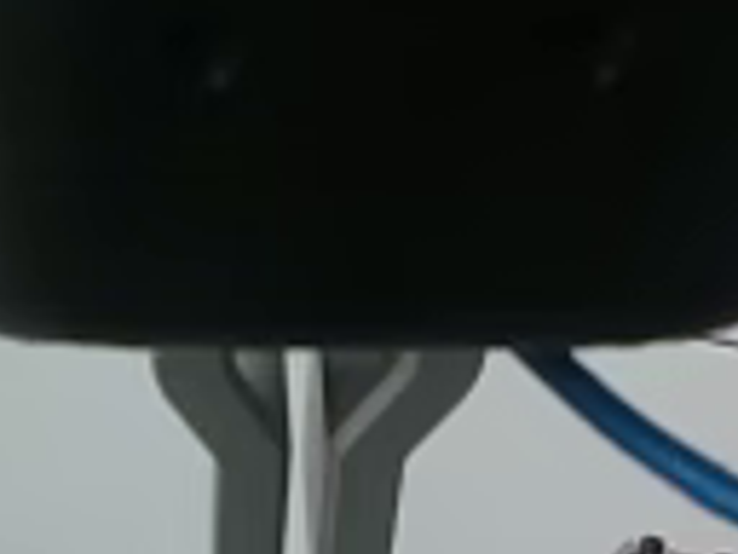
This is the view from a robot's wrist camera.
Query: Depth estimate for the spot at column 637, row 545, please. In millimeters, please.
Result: 747 mm
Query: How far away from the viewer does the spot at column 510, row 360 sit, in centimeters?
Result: 124.9 cm
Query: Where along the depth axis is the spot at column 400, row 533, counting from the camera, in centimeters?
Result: 128.4 cm
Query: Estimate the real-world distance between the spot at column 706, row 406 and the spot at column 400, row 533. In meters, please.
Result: 0.237 m
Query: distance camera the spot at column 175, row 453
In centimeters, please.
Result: 134.7 cm
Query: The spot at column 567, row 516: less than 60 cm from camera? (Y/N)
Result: N
